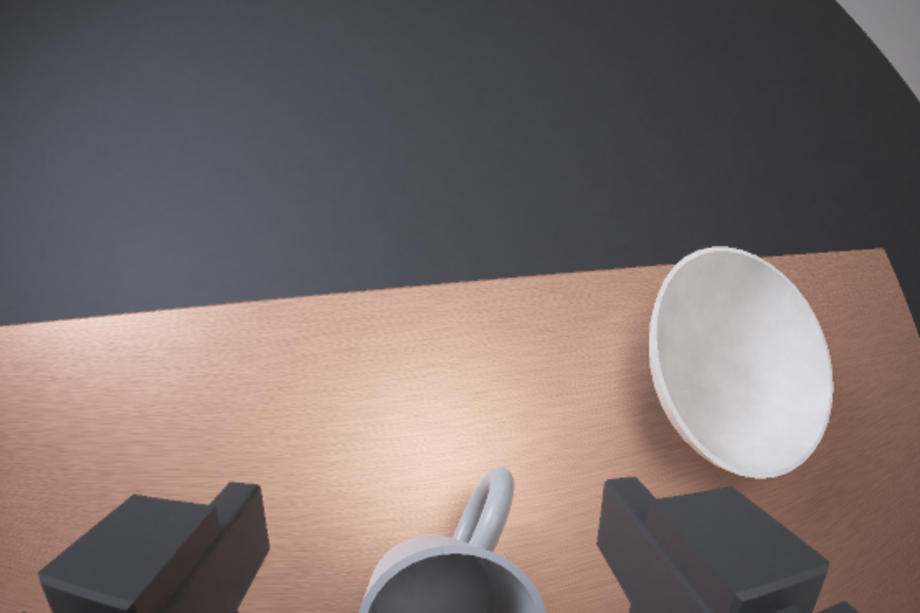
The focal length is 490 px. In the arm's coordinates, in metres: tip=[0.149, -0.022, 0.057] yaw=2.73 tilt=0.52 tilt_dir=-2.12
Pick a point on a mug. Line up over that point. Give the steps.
Mug: pixel (453, 597)
Where the gripper would land: (410, 518)
Error right in the image: about 0.021 m
Error up in the image: about -0.043 m
Image right, in the arm's axes = (cos(yaw), sin(yaw)) = (cos(2.73), sin(2.73)) = (-0.916, 0.400)
Image up, in the arm's axes = (-sin(yaw), cos(yaw)) = (-0.400, -0.916)
Move = error right * image right + error up * image up = 0.021 * (-0.916, 0.400) + (-0.043) * (-0.400, -0.916) = (-0.002, 0.048) m
New position = tip + move = (0.149, -0.022) + (-0.002, 0.048) = (0.147, 0.026) m
Distance to move = sqrt((-0.002)^2 + 0.048^2) = 0.048 m
Already lined up (within 0.02 m)? 0.048 >= 0.02, so no
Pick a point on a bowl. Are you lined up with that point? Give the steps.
Bowl: pixel (740, 362)
Where the gripper would land: (410, 518)
Error right in the image: about 0.224 m
Error up in the image: about 0.082 m
Image right, in the arm's axes = (cos(yaw), sin(yaw)) = (cos(2.73), sin(2.73)) = (-0.916, 0.400)
Image up, in the arm's axes = (-sin(yaw), cos(yaw)) = (-0.400, -0.916)
Move = error right * image right + error up * image up = 0.224 * (-0.916, 0.400) + 0.082 * (-0.400, -0.916) = (-0.238, 0.014) m
New position = tip + move = (0.149, -0.022) + (-0.238, 0.014) = (-0.089, -0.008) m
Distance to move = sqrt((-0.238)^2 + 0.014^2) = 0.238 m
Lined up (within 0.02 m)? 0.238 >= 0.02, so no
